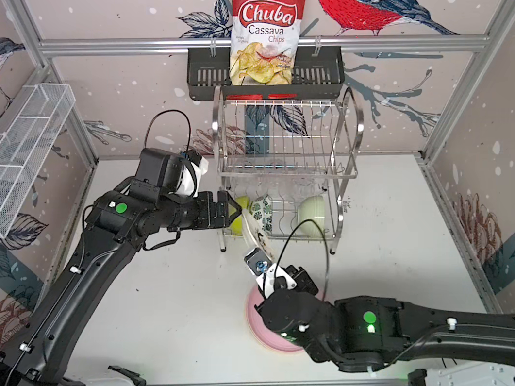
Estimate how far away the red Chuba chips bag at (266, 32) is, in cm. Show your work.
Real size ≈ 17.2 cm
Edge pixels: (231, 32), (301, 32)
Size in pixels = 301 - 231 = 70 px
Focal length ≈ 350 px
Distance = focal length * real size / size in pixels = 350 * 17.2 / 70 = 86.0 cm
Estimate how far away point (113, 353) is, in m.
0.872
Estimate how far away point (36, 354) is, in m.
0.393
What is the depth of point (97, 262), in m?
0.446
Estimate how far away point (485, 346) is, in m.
0.420
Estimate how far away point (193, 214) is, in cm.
61.6
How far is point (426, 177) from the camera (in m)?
1.199
